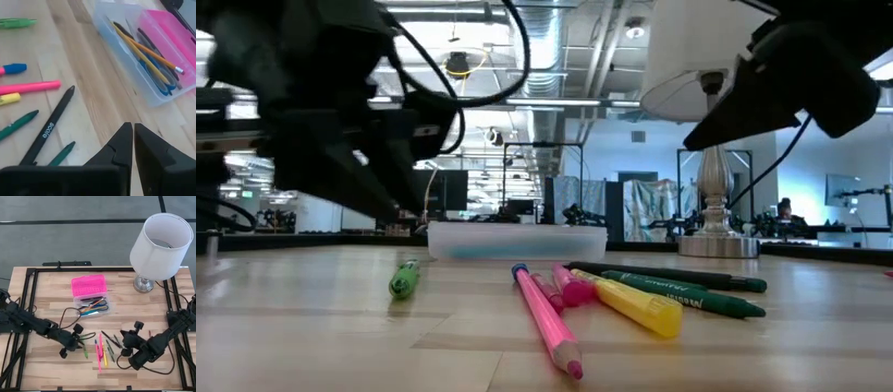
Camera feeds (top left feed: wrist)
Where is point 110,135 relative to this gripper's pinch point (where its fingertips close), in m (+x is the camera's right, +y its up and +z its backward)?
(-0.006, -0.028, -0.118)

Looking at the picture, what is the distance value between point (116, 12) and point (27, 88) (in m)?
0.243

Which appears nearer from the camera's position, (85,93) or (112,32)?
(85,93)

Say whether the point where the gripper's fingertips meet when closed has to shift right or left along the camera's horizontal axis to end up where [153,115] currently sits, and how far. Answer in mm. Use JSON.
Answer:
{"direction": "right", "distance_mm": 67}

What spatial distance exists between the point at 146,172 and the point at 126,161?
25mm

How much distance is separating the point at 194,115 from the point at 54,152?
0.871ft

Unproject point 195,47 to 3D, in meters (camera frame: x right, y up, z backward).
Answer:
(0.249, 0.129, -0.428)

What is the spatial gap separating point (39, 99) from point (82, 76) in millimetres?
73

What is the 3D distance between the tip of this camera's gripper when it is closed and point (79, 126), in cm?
11.8

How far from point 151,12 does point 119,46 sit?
20.0cm

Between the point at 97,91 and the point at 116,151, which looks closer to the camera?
the point at 116,151

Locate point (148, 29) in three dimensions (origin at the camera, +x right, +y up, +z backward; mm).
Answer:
(109, 148, -371)

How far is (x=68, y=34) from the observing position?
29.7 centimetres

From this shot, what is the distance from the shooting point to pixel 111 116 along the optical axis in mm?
242

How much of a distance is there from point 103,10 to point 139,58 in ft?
0.375

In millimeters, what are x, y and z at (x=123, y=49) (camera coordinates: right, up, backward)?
(42, 77, -278)

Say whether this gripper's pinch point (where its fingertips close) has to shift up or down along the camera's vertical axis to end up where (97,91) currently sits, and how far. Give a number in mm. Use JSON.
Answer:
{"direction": "up", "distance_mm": 29}

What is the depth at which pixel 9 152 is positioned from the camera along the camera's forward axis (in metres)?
0.174

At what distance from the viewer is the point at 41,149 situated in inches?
7.33

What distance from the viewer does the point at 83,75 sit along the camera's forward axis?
262 mm

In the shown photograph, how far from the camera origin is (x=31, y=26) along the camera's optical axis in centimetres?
27.4

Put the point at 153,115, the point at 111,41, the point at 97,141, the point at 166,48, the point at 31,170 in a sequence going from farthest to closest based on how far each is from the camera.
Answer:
the point at 166,48 > the point at 111,41 > the point at 153,115 > the point at 97,141 > the point at 31,170

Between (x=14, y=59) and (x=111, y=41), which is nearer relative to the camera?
(x=14, y=59)

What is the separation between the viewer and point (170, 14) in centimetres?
45.3

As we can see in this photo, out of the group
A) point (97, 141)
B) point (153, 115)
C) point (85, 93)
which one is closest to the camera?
point (97, 141)

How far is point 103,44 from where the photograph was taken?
12.63 inches

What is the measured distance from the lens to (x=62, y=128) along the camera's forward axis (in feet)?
0.679
